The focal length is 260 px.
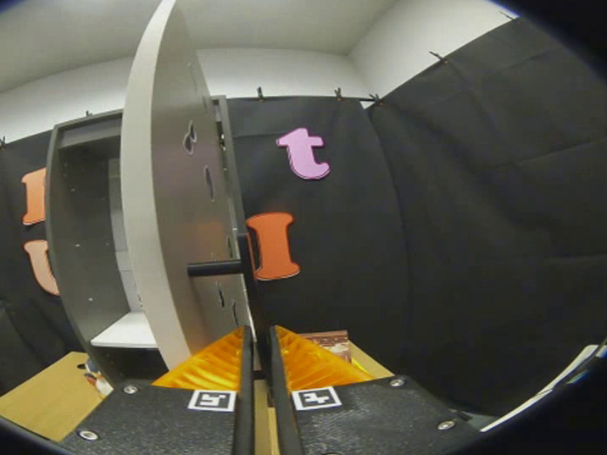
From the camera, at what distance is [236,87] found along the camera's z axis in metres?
1.119

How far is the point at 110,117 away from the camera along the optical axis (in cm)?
38.7

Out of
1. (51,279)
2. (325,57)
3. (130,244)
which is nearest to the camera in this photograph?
(130,244)

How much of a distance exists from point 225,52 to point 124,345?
67.21 inches

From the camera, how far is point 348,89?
49.46 inches

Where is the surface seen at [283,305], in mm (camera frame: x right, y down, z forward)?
(-71, 350, 978)

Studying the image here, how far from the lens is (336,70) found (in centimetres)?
127.5

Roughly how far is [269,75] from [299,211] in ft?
2.985

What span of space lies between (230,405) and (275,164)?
1.003 meters

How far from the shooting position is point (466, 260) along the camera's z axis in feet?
2.849

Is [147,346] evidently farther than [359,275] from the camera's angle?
No

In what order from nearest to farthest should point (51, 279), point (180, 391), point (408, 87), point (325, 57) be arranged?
point (180, 391) < point (51, 279) < point (408, 87) < point (325, 57)

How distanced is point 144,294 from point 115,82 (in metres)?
1.600

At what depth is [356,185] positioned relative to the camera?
105.1 centimetres

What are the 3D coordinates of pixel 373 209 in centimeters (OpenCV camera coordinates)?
(30.0, -8.6, 105.7)

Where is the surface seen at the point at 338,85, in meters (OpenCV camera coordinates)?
(0.257, -0.934, 1.250)

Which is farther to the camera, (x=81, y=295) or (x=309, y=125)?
(x=309, y=125)

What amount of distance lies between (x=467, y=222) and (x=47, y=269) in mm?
1782

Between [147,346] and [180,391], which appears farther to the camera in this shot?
[147,346]

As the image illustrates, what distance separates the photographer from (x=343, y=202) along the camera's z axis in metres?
1.037

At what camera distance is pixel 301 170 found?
1014 mm

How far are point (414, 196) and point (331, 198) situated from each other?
38.7 cm

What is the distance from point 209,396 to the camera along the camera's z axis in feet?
0.210
